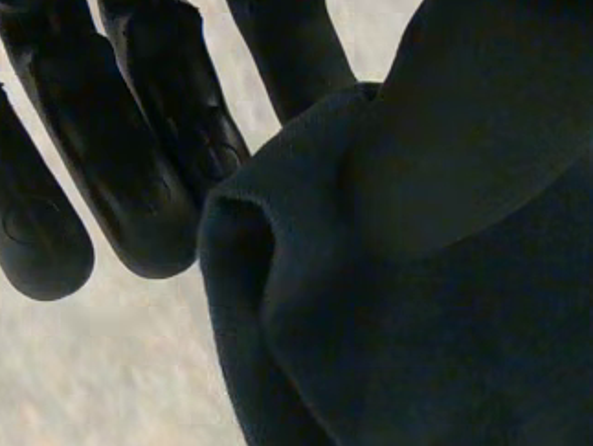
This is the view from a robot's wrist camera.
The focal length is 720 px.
In this image, the depth of pixel 52,375 is roughly 27.6 inches.
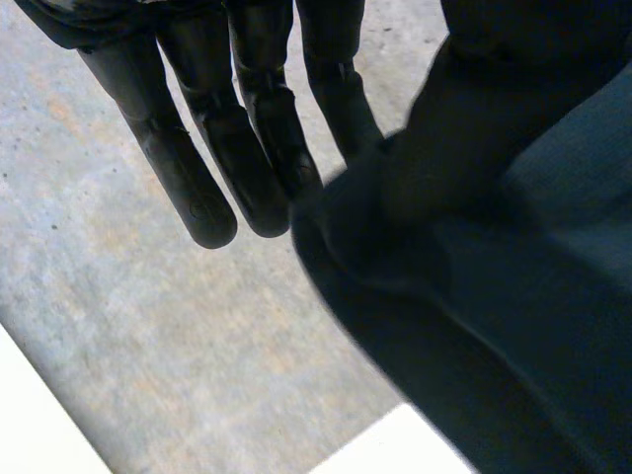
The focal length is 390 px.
In this image, the depth of pixel 243,276 is roughly 20.4 inches.
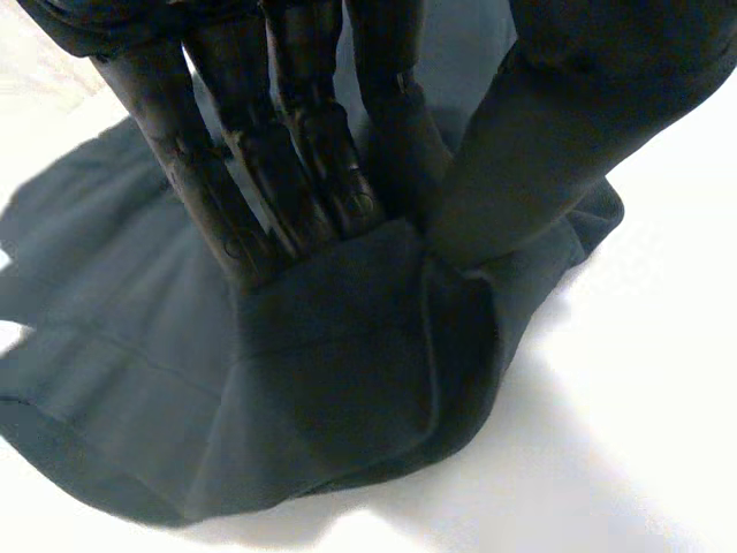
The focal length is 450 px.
In this image, the depth of pixel 44,58 is roughly 26.0 inches.
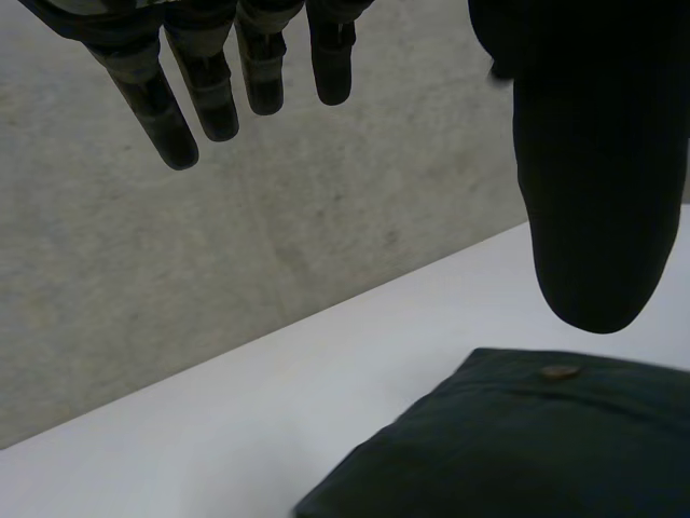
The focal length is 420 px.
In this image, the depth of pixel 3,249 is roughly 20.8 inches.
